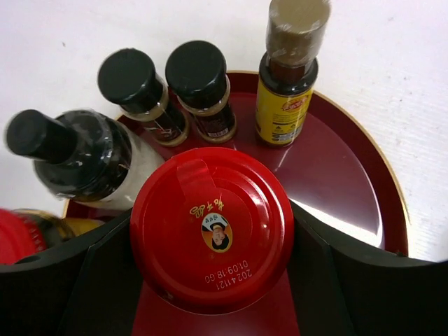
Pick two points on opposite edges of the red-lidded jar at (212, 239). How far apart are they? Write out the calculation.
Real span ≈ 6.3 cm
Endpoints: (212, 148), (212, 313)
Span in pixels = 313 - 148 = 165 px
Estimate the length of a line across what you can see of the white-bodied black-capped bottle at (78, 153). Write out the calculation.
Real span ≈ 5.6 cm
Endpoints: (51, 192), (104, 116)
Span in pixels = √((104 - 51)² + (192 - 116)²) = 93 px
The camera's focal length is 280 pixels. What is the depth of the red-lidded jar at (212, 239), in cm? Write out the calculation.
Distance from the camera = focal length · real span / span in pixels = 280 · 6.3 / 165 = 10.7 cm
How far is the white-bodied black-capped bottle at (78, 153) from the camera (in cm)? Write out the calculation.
Distance from the camera = focal length · real span / span in pixels = 280 · 5.6 / 93 = 16.9 cm
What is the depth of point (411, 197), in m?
0.247
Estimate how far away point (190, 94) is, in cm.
17.6
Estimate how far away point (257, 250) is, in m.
0.104
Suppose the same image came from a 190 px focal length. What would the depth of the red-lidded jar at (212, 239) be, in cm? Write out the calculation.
Distance from the camera = focal length · real span / span in pixels = 190 · 6.3 / 165 = 7.3 cm
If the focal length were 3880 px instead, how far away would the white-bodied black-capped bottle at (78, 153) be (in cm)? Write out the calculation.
Distance from the camera = focal length · real span / span in pixels = 3880 · 5.6 / 93 = 233.6 cm
